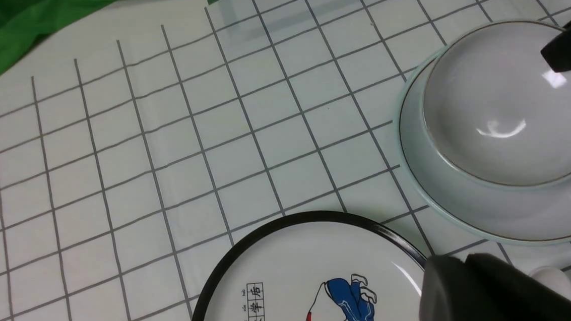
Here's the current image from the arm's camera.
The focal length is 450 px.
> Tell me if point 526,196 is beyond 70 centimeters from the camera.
no
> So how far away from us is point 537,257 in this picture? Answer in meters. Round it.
approx. 0.33 meters
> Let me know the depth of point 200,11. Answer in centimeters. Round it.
approx. 47 centimeters
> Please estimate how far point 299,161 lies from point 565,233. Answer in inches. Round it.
approx. 8 inches
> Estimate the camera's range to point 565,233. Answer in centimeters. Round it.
approx. 33 centimeters
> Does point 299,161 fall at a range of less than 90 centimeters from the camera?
yes
